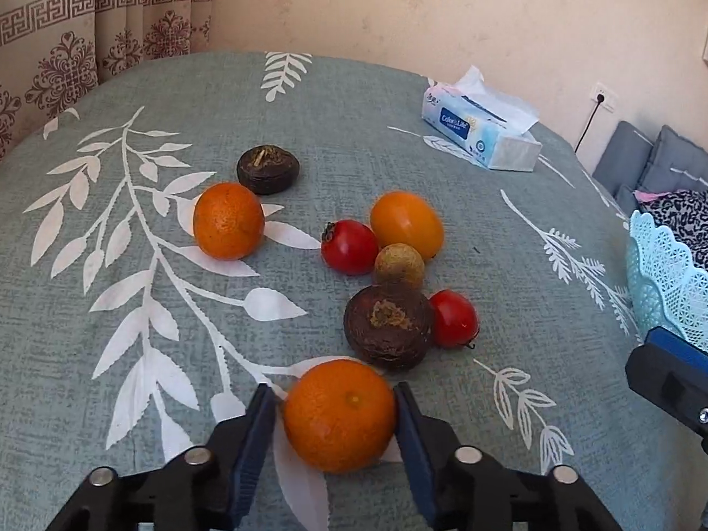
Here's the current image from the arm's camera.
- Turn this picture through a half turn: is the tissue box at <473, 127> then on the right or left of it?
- left
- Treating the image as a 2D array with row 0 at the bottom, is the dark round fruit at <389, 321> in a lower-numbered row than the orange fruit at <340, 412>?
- no
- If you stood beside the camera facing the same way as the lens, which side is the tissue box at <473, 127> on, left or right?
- right
